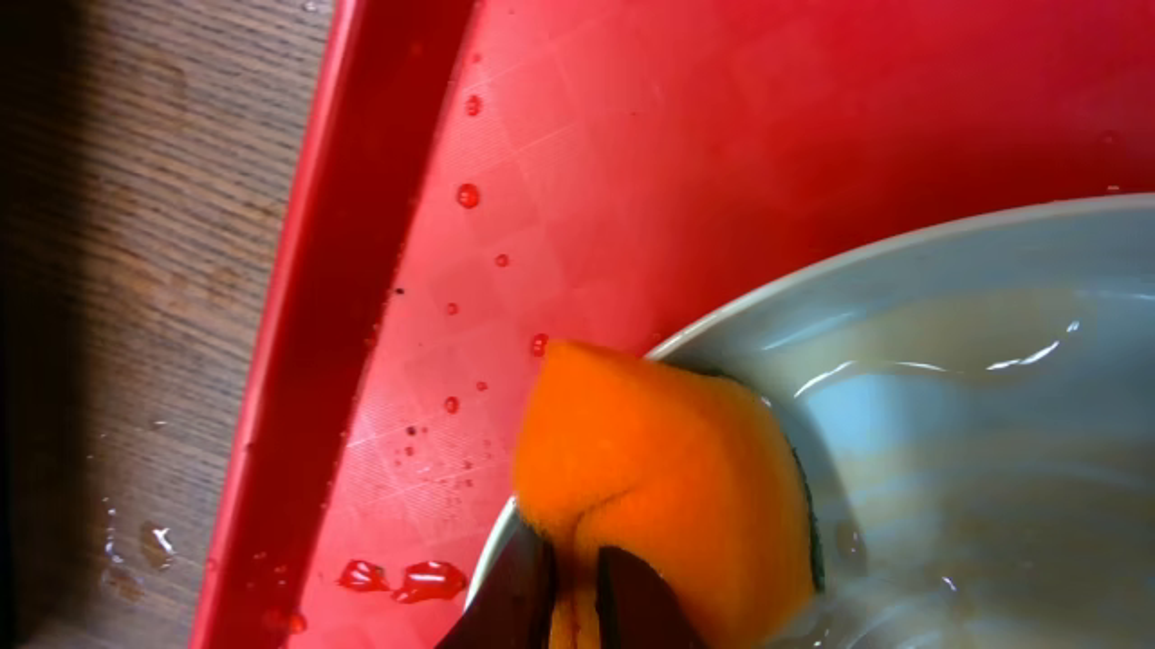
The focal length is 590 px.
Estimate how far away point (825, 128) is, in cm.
8.9
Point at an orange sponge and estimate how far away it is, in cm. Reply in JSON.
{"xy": [656, 469], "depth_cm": 7.9}
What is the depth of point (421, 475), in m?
0.118
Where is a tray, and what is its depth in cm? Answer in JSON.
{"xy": [688, 143], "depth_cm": 9.3}
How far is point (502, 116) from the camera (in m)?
0.098
